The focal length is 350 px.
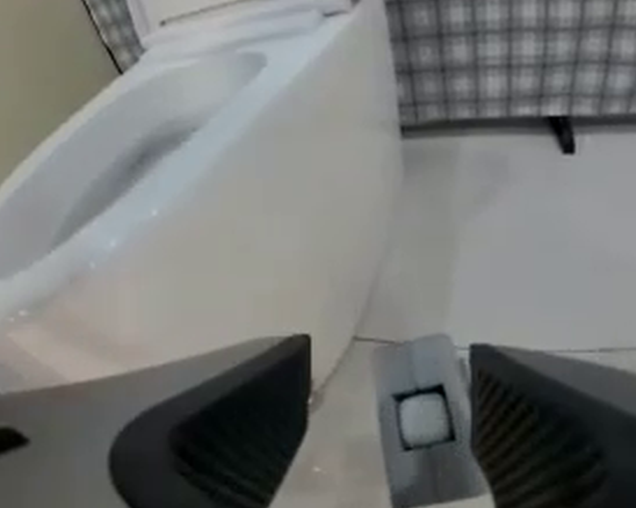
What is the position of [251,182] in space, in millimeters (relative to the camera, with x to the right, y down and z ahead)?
(-54, -56, 278)

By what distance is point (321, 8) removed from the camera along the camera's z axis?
14.52 inches

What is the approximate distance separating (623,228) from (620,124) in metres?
0.356

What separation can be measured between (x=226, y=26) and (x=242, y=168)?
12.03 inches

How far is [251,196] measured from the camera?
0.930 feet

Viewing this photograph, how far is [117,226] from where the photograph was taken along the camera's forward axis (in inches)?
8.68

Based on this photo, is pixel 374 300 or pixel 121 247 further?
pixel 374 300

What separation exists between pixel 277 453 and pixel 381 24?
536 mm

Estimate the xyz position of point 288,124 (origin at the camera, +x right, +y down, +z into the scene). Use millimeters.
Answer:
(-28, -113, 298)

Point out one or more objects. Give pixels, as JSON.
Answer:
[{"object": "toilet brush", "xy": [423, 425]}]

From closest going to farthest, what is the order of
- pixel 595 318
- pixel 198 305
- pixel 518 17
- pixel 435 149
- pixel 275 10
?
1. pixel 198 305
2. pixel 275 10
3. pixel 595 318
4. pixel 518 17
5. pixel 435 149

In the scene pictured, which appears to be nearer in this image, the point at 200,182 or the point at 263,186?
the point at 200,182

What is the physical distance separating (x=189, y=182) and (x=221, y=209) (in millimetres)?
37

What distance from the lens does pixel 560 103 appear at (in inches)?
24.42

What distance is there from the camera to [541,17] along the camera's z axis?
0.491 m

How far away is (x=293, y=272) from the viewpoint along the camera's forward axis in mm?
368

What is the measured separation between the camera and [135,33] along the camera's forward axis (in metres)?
0.948

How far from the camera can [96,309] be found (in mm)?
218
